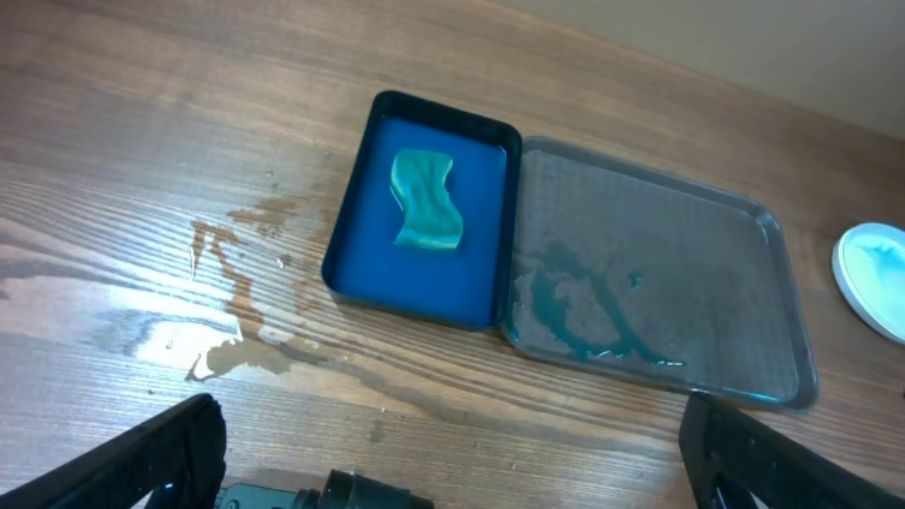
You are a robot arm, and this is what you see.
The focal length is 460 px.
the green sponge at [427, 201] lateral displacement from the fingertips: left 1.1 inches
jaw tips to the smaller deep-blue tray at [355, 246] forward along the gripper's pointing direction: 14.5 inches
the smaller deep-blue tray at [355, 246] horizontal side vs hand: left
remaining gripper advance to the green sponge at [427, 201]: 15.9 inches
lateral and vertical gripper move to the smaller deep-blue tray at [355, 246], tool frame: left 4.0 inches, down 5.2 inches
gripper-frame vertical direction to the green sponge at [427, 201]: down
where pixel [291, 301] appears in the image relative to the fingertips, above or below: above
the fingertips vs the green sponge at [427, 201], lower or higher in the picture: lower
